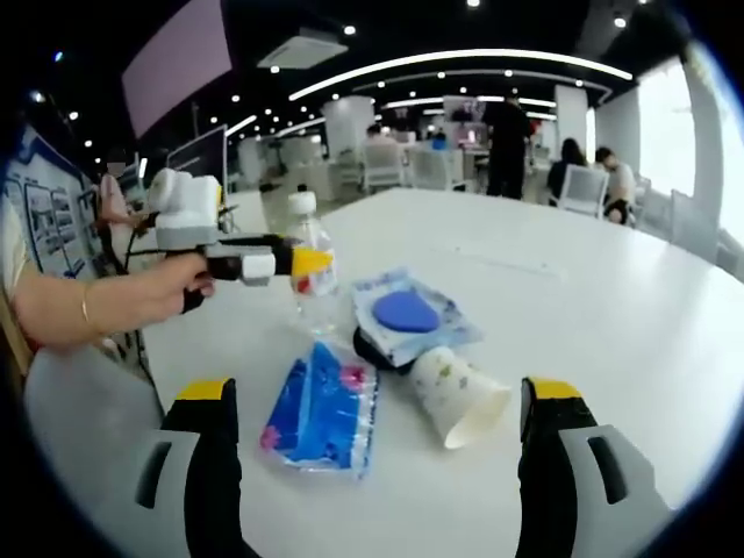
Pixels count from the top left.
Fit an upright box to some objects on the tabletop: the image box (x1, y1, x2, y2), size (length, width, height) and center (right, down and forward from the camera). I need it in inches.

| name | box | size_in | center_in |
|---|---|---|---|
| white paper cup | [408, 346, 510, 449] | [3.1, 2.4, 2.6] | [2.9, 4.1, 7.5] |

